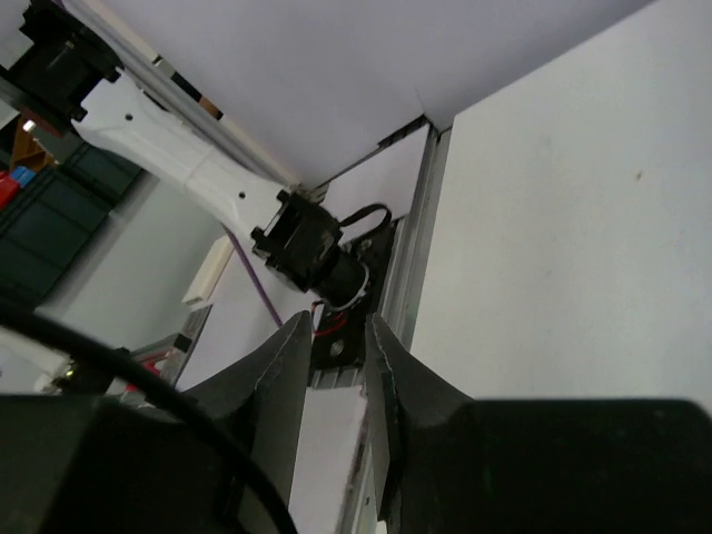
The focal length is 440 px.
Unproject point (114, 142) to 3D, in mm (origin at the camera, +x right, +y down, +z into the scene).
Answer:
(-222, -120, 395)

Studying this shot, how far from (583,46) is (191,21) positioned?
533 millimetres

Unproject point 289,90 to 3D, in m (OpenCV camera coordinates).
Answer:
(-0.106, -0.292, 0.693)

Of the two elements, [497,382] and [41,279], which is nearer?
[497,382]

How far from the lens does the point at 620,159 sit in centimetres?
36.8

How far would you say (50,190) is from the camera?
1.73 m

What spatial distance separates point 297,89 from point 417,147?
21.6 cm

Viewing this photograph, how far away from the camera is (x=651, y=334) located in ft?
0.89

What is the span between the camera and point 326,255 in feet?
1.51

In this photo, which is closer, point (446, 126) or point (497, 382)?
point (497, 382)

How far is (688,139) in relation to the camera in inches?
13.08

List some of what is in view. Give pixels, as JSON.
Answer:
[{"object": "cable", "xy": [145, 384]}]

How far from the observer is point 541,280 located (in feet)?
1.16

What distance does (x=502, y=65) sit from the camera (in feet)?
1.91

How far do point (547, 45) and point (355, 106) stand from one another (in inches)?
11.17

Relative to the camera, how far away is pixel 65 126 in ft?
1.29

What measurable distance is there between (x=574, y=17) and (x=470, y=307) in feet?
1.29

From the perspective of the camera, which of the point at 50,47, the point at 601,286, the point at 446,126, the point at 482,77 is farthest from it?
the point at 446,126
